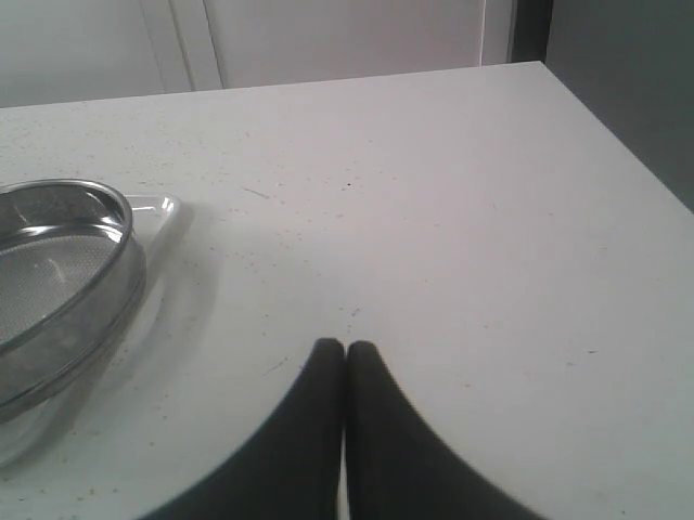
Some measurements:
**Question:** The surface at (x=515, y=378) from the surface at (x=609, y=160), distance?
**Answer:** ~274 millimeters

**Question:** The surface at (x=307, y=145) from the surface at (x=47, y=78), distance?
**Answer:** ~560 millimeters

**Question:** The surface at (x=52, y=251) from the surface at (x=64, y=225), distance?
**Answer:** ~28 millimeters

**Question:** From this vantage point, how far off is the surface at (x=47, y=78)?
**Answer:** ~864 millimeters

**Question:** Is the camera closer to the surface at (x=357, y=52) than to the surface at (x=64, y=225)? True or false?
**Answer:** false

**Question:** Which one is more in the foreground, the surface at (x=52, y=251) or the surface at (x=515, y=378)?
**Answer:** the surface at (x=515, y=378)

